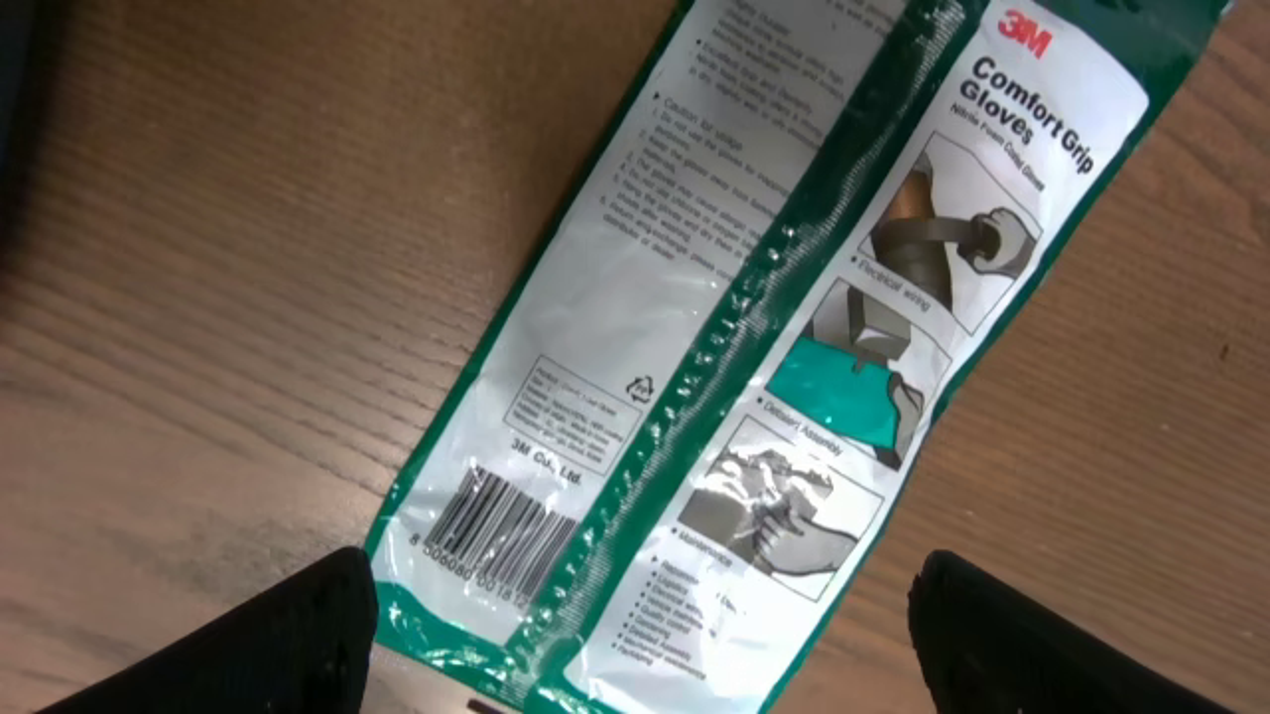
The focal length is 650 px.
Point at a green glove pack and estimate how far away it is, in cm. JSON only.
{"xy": [862, 151], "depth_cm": 17.8}
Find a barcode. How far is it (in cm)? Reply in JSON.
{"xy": [497, 538], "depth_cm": 19.1}
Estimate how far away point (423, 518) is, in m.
0.190
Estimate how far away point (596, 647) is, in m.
0.198
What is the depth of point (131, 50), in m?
0.174
